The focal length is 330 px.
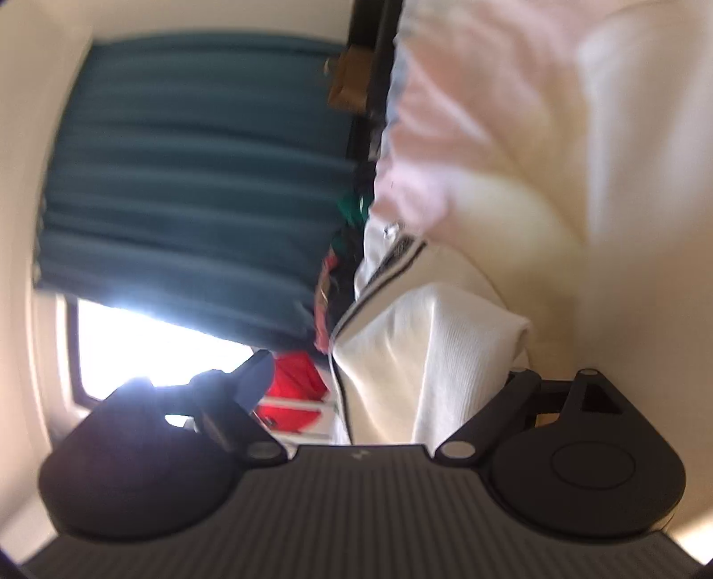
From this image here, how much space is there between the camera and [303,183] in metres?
1.474

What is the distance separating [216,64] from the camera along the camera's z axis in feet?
4.432

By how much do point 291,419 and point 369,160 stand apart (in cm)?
104.0

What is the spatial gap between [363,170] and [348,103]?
1.328ft

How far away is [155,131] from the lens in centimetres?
132.4

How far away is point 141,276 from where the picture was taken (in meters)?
1.374

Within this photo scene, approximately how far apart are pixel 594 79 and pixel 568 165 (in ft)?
0.141

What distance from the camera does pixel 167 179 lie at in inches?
53.84

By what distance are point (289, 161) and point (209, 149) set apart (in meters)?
0.405

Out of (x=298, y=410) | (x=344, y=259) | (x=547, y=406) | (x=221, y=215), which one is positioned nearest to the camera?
(x=547, y=406)

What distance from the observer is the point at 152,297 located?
54.97 inches

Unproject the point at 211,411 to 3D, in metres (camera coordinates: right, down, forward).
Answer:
(-0.037, 0.033, 0.070)

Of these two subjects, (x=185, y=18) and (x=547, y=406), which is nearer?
(x=547, y=406)

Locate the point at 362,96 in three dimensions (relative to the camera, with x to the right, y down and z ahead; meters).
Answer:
(-0.002, -0.733, 1.210)

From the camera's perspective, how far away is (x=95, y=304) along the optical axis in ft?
4.436

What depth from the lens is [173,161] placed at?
1.366 meters

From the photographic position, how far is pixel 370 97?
2.688ft

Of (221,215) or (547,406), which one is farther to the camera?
(221,215)

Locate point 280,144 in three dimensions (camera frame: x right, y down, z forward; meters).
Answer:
(-0.391, -0.625, 1.445)

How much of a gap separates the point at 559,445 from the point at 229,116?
1723 mm

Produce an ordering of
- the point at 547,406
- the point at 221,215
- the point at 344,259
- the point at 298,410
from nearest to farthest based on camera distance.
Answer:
1. the point at 547,406
2. the point at 344,259
3. the point at 298,410
4. the point at 221,215

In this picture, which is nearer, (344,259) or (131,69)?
(344,259)

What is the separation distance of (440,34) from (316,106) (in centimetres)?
137.9
